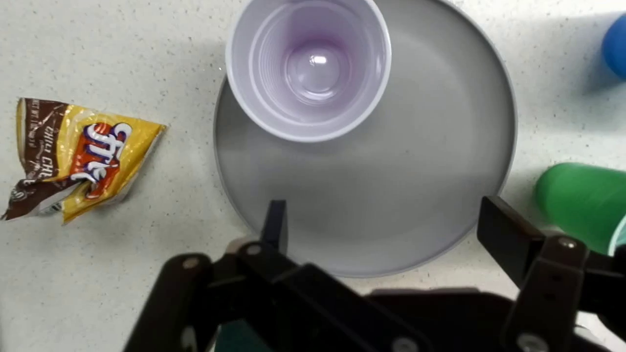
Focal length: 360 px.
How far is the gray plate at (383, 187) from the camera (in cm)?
32.2
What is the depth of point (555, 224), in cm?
31.4
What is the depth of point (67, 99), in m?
0.330
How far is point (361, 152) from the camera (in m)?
0.329
